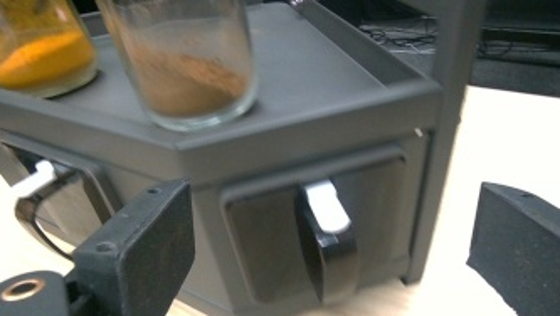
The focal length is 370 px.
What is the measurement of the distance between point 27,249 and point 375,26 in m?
2.468

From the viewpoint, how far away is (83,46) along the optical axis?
22.3 centimetres

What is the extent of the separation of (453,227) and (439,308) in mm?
63

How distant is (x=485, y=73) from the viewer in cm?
174.4

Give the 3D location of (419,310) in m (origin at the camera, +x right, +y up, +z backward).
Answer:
(0.077, -0.084, -0.194)

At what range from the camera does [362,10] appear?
2354 millimetres

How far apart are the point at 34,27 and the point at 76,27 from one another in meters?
0.021

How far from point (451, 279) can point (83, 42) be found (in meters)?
0.258

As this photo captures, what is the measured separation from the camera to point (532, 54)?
1770 millimetres

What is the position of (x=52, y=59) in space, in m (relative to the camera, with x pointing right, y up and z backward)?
(-0.126, 0.055, -0.212)

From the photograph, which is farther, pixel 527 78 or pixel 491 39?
pixel 527 78

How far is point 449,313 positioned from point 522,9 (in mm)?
1423

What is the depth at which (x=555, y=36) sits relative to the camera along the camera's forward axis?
1.083 metres

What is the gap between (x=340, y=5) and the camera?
6.746 feet

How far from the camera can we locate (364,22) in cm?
242.8

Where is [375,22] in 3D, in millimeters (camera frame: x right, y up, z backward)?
(638, 897, -2431)

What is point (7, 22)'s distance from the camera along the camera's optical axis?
202 millimetres

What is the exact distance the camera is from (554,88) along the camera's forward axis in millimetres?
1556

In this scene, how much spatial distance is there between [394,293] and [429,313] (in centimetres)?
2.1
